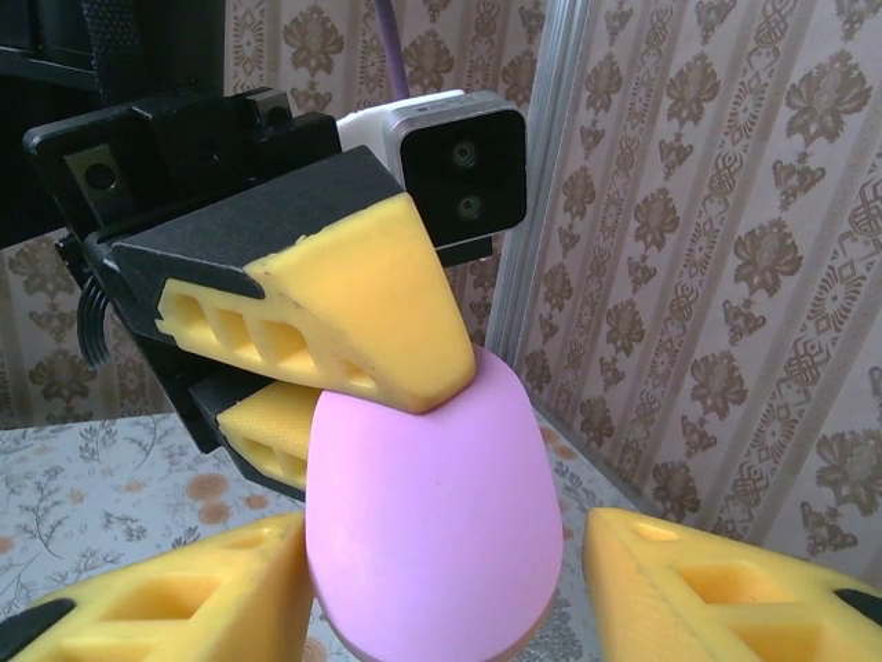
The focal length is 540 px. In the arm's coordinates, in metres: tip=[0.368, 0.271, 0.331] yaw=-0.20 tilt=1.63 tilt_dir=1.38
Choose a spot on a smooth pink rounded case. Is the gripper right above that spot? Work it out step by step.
Smooth pink rounded case: pixel (436, 534)
Spot straight below the gripper: (451, 535)
Error right in the image ≈ -0.005 m
Error up in the image ≈ -0.011 m
Image right, in the arm's axes = (cos(yaw), sin(yaw)) = (cos(-0.20), sin(-0.20)) = (0.980, -0.199)
Image up, in the arm's axes = (-sin(yaw), cos(yaw)) = (0.199, 0.980)
Move = error right * image right + error up * image up = -0.005 * (0.980, -0.199) + (-0.011) * (0.199, 0.980) = (-0.007, -0.010) m
Goal = tip + move = (0.368, 0.271) + (-0.007, -0.010) = (0.361, 0.261) m
Distance to move = sqrt((-0.007)^2 + (-0.010)^2) = 0.012 m
Lined up (within 0.02 m)? 0.012 < 0.02, so yes
